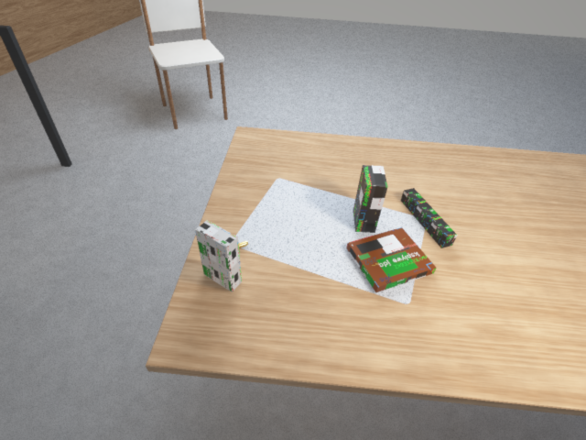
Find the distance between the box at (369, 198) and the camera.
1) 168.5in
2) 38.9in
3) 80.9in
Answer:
2) 38.9in
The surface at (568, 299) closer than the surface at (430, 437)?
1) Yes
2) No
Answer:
1) Yes
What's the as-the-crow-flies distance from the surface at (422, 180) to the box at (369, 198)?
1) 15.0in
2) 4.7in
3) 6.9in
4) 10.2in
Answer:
1) 15.0in
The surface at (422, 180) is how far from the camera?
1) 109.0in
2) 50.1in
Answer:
2) 50.1in
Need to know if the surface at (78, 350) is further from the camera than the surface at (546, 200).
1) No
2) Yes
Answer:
2) Yes
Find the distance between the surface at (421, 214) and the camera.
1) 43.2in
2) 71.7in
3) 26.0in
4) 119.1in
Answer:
1) 43.2in
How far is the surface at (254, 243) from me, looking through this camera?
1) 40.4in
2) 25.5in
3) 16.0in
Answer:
1) 40.4in
